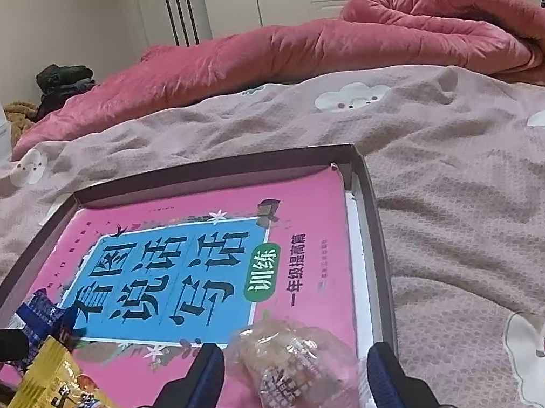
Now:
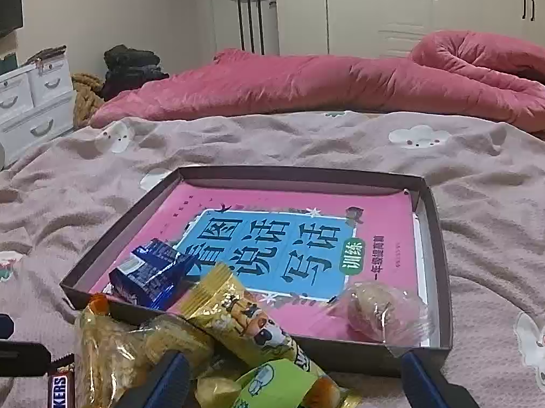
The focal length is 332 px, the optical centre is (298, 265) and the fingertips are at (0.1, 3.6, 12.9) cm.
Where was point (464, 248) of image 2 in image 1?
[419, 232]
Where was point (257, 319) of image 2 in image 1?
out of view
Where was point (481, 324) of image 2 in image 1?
[453, 348]
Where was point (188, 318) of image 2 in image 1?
out of view
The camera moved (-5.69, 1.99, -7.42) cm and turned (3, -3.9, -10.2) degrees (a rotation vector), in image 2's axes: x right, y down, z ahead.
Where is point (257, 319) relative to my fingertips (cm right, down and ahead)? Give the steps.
In image 1: out of view, so can't triangulate
Estimated depth ≈ 17.4 cm
Right of the camera = (x − centre x) × depth ÷ focal length = (257 − 298) × 17.4 ÷ 332 = -2.1 cm
Down from the camera = (y − centre y) × depth ÷ focal length = (319 − 265) × 17.4 ÷ 332 = 2.8 cm
Offset = (right, down, depth) − fingertips = (-2.1, 2.8, 17.4) − (0.1, 3.6, 12.9) = (-2.2, -0.8, 4.5) cm
If I closed now, would that point be between the fingertips? no
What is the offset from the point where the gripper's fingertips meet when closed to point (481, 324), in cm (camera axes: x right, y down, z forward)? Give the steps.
In image 1: (453, 348)
Lens distortion: noticeable, but triangulation still works here
Without the rotation = (453, 348) rotated by (-3, 3.9, 10.2) degrees = (464, 400)
Shift in y = 400 − 324 = 76 px
Pixels from centre = 400 − 265 = 135 px
Depth = (focal length × move down − pixels from centre × move ahead) ÷ shift = (332 × 1.99 − 135 × (-7.42)) ÷ 76 = (660.68 − (-1001.7)) ÷ 76 = 1662.38 ÷ 76 = 21.9 cm
Right of the camera ≈ 13.8 cm
Down from the camera ≈ 4.4 cm
Offset = (right, down, depth) − fingertips = (13.8, 4.4, 21.9) − (0.1, 3.6, 12.9) = (13.7, 0.8, 9.0) cm
If I closed now, would that point be between the fingertips? no
